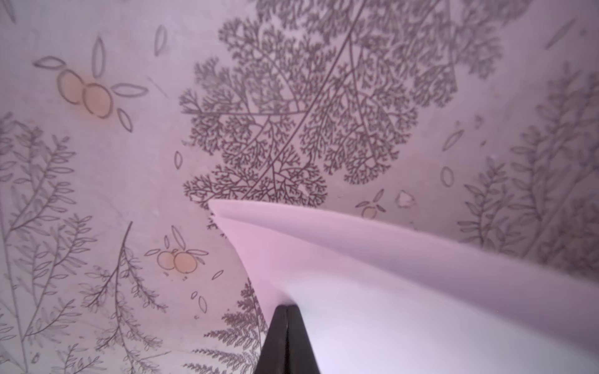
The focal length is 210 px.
(1) Say the depth of the surface at <421, 42>.
Solution: ~60 mm
(2) For this image, determine the depth of the surface at <322, 333>.
Solution: ~102 mm
(3) Please tell me the depth of the surface at <404, 214> as seen from the camera.
Solution: ~81 mm
(4) how far away is the surface at <44, 205> from the camera in this shot
Solution: ~77 mm
(5) depth check: the surface at <106, 313> vs the surface at <442, 171>, which is farther
Solution: The surface at <106, 313>
(6) How far from the camera would you say the surface at <423, 169> is?
Solution: ~74 mm
(7) How far apart, point to point, are the surface at <421, 42> and the surface at <322, 333>?
Solution: ~114 mm
